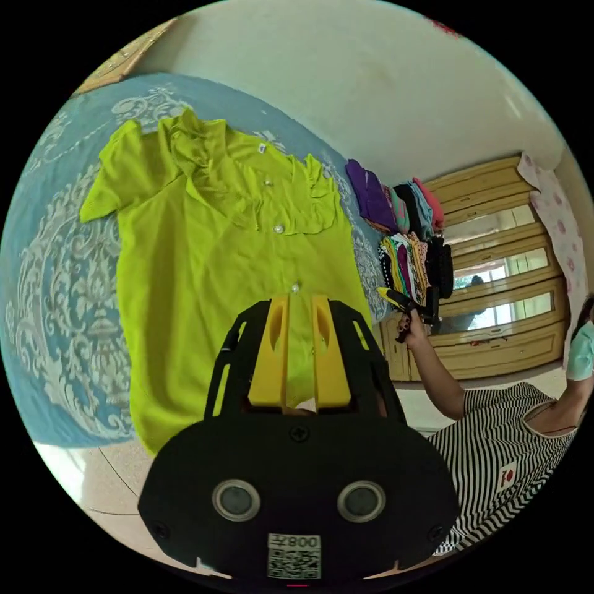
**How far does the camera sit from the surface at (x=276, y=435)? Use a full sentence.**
The surface at (x=276, y=435) is at a depth of 4.6 cm.

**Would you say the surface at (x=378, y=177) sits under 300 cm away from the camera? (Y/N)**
Y

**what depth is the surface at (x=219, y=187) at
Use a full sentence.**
The range from the camera to the surface at (x=219, y=187) is 30.3 cm.

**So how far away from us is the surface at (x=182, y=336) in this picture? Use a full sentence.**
The estimated depth of the surface at (x=182, y=336) from the camera is 22.2 cm.

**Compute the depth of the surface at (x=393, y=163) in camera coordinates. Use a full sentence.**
In this image, the depth of the surface at (x=393, y=163) is roughly 100.0 cm.

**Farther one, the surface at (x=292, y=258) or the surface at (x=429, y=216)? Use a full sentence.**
In terms of distance to the camera, between the surface at (x=292, y=258) and the surface at (x=429, y=216) the larger belongs to the surface at (x=429, y=216).

